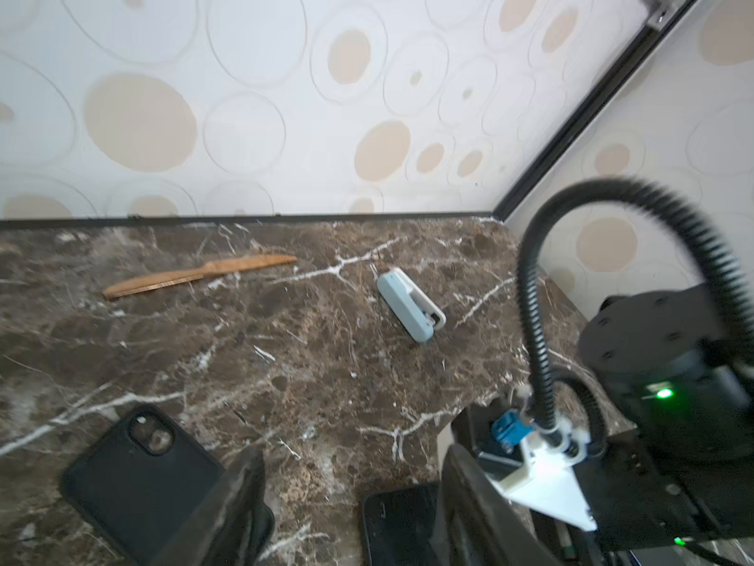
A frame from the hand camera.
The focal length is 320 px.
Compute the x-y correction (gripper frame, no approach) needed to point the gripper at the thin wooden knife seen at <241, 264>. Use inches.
5.3 in left and 2.8 in down.

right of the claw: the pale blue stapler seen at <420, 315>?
Yes.

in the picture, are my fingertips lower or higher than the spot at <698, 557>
Higher.

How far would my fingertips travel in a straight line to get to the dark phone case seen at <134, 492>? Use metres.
0.238 m.

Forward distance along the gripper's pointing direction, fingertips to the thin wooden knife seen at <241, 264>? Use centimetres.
30.7 cm.

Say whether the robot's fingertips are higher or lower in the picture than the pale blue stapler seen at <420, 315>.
Lower.

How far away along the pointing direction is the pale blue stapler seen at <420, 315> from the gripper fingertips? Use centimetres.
29.9 cm.

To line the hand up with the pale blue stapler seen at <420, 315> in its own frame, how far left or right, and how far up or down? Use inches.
3.8 in right and 5.5 in down.

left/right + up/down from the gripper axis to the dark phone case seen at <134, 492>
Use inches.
6.4 in left and 5.9 in down.

